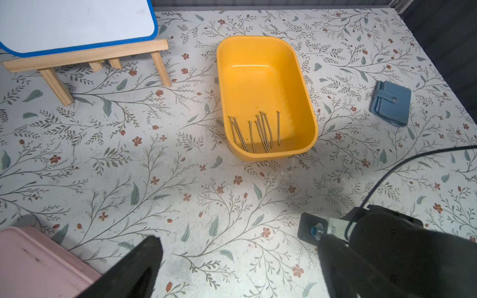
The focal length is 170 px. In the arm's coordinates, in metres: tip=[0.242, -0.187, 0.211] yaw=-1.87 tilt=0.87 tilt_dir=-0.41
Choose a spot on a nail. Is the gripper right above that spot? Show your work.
Nail: at (264, 113)
Going straight down, the gripper lands at: (222, 230)
Offset right in the image ≈ 0.080 m
Offset up in the image ≈ 0.214 m
Image right, in the arm's axes = (cos(yaw), sin(yaw)) = (cos(-1.87), sin(-1.87)) = (-0.295, -0.956)
Image up, in the arm's axes = (-sin(yaw), cos(yaw)) = (0.956, -0.295)
Move = offset right · image right + offset up · image up = 0.080 · (-0.295, -0.956) + 0.214 · (0.956, -0.295) = (0.181, -0.140) m
Target = tip + move = (0.242, -0.187) + (0.181, -0.140) = (0.423, -0.327) m
Distance to move = √(0.181² + (-0.140)²) = 0.229 m
Lined up (within 0.02 m)? 0.229 ≥ 0.02, so no
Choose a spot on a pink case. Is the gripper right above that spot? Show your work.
Pink case: at (40, 270)
Going straight down, the gripper lands at: (222, 230)
Offset right in the image ≈ -0.228 m
Offset up in the image ≈ -0.041 m
Image right, in the arm's axes = (cos(yaw), sin(yaw)) = (cos(-1.87), sin(-1.87)) = (-0.295, -0.956)
Image up, in the arm's axes = (-sin(yaw), cos(yaw)) = (0.956, -0.295)
Move = offset right · image right + offset up · image up = -0.228 · (-0.295, -0.956) + (-0.041) · (0.956, -0.295) = (0.028, 0.230) m
Target = tip + move = (0.242, -0.187) + (0.028, 0.230) = (0.270, 0.043) m
Distance to move = √(0.028² + 0.230²) = 0.232 m
Lined up (within 0.02 m)? 0.232 ≥ 0.02, so no
